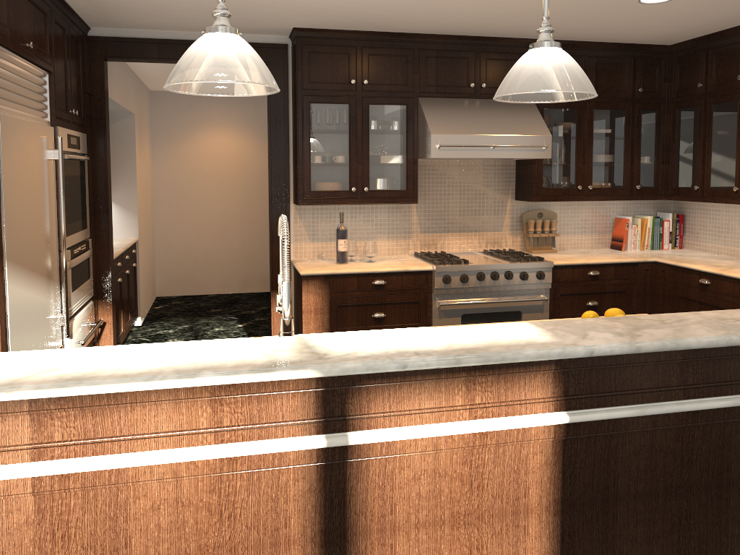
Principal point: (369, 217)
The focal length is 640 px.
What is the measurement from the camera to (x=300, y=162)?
4574 millimetres

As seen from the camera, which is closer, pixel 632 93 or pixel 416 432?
pixel 416 432

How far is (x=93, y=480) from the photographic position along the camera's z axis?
1.51 metres

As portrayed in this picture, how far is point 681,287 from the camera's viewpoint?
4.67m

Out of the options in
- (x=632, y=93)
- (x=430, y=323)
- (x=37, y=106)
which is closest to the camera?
(x=37, y=106)

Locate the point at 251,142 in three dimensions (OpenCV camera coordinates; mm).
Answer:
(-1536, -962, 8241)

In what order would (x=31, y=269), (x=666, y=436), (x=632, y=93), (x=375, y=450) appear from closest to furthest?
(x=375, y=450)
(x=666, y=436)
(x=31, y=269)
(x=632, y=93)

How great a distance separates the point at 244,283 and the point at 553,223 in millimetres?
4495

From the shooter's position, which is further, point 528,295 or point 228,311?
point 228,311

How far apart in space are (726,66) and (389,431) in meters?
4.23

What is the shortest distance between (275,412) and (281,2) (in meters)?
2.85

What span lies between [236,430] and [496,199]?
3974 mm

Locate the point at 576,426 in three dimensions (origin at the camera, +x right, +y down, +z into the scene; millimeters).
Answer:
(580, 589, 1795)

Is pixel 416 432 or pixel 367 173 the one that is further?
pixel 367 173

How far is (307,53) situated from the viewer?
453 centimetres

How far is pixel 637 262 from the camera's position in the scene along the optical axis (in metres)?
4.90

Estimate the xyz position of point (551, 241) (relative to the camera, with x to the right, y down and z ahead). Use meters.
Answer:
(1.51, 0.20, 5.31)

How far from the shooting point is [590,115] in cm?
506

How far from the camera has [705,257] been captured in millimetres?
4922

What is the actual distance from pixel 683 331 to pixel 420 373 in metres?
0.86

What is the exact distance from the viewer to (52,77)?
11.6 ft

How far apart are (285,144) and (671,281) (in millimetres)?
3074

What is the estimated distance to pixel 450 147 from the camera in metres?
4.50
